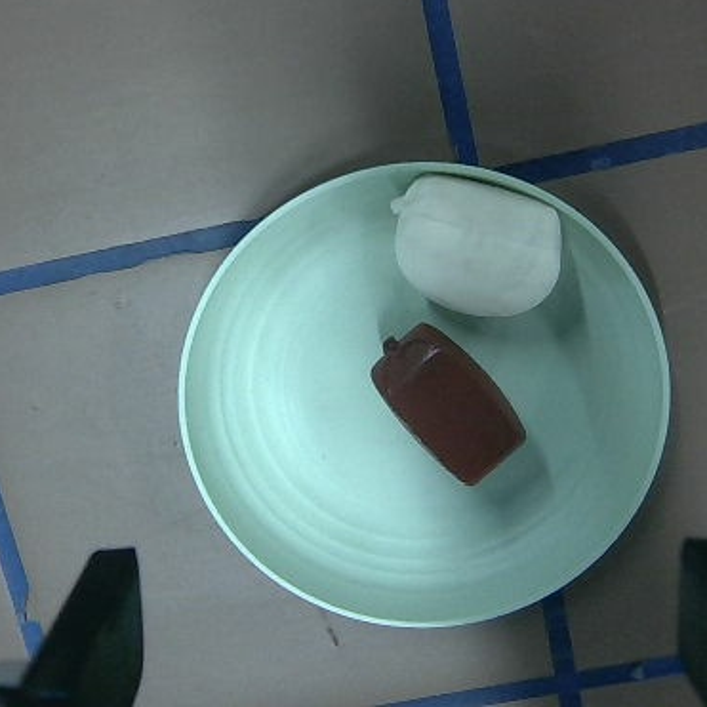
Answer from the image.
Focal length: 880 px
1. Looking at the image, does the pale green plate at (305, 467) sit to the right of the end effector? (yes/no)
No.
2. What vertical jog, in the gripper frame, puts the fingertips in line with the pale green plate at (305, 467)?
Down: 6.2 cm.
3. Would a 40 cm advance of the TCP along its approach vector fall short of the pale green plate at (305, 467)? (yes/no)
No.
